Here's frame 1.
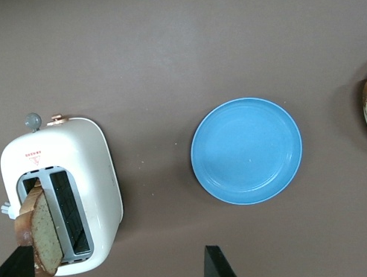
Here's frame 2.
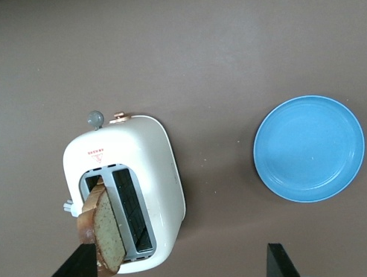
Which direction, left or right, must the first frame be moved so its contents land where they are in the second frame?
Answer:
right
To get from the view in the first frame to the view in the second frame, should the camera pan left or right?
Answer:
left
